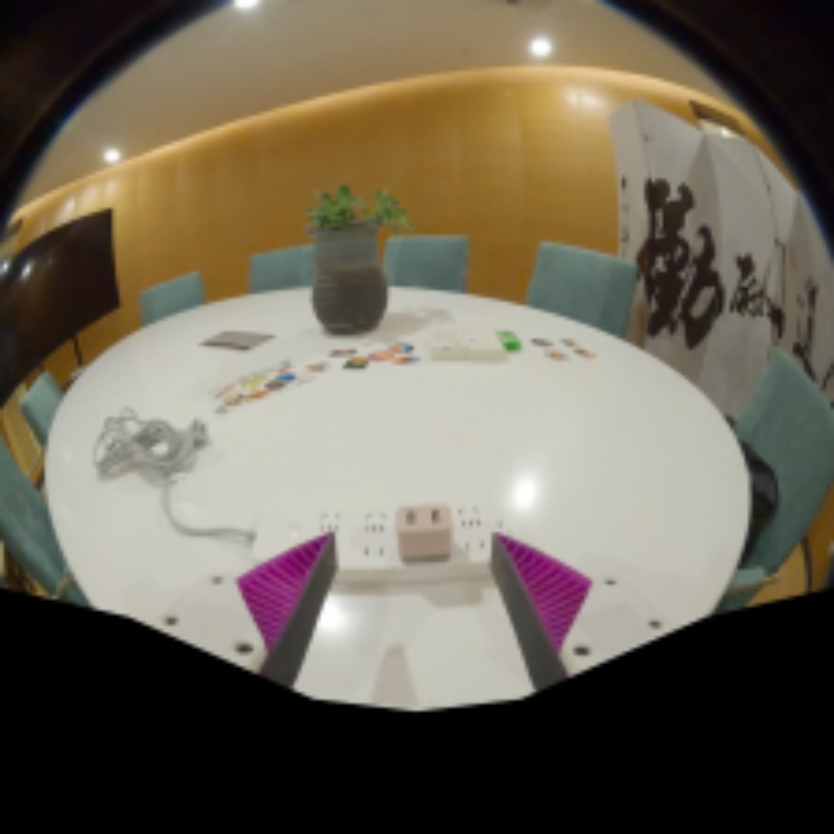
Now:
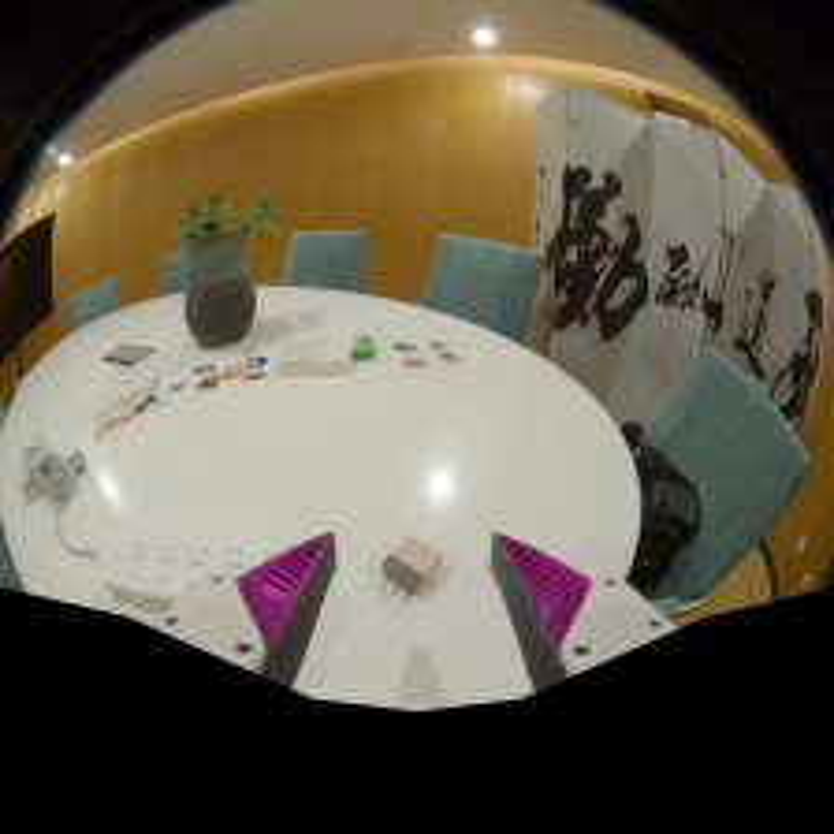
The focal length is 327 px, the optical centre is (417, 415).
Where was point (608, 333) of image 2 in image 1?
[692, 340]
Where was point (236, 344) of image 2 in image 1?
[369, 333]
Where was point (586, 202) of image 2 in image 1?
[668, 214]
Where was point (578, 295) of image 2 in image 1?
[667, 303]
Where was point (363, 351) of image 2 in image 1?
[509, 343]
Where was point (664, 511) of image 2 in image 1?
[756, 491]
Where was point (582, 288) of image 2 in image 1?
[670, 296]
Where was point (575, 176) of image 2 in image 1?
[655, 189]
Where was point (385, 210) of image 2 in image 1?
[471, 218]
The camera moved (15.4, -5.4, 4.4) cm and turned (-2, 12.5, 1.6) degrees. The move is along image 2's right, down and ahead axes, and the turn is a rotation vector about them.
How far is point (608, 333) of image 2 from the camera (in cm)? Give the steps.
In image 1: (692, 340)
Lens distortion: too large to triangulate
Depth ≈ 128.3 cm
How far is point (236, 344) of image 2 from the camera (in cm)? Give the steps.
In image 1: (369, 333)
Lens distortion: too large to triangulate
Depth ≈ 70.5 cm
